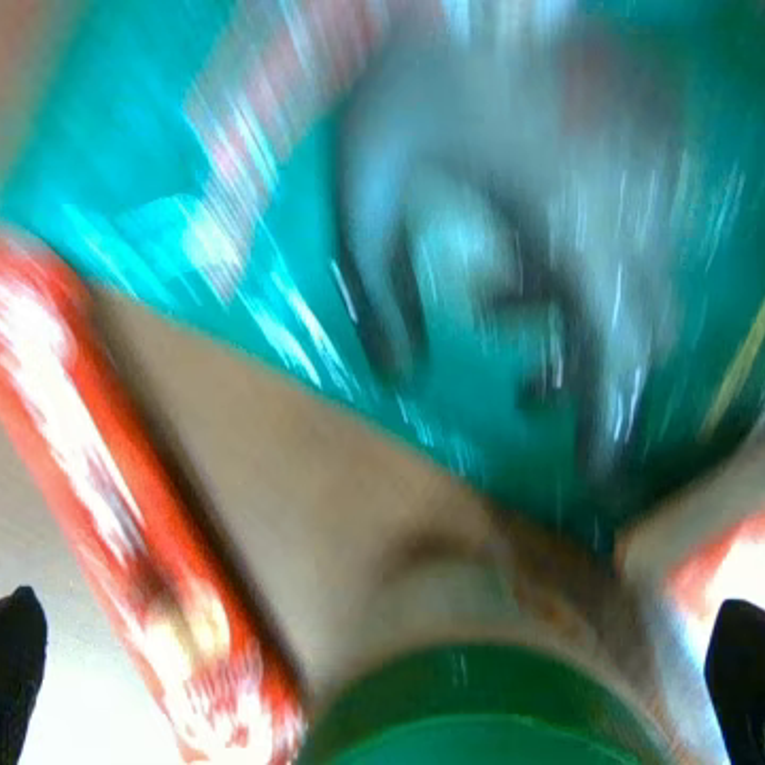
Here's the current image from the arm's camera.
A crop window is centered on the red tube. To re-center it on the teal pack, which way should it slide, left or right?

right

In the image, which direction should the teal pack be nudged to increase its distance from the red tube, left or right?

right

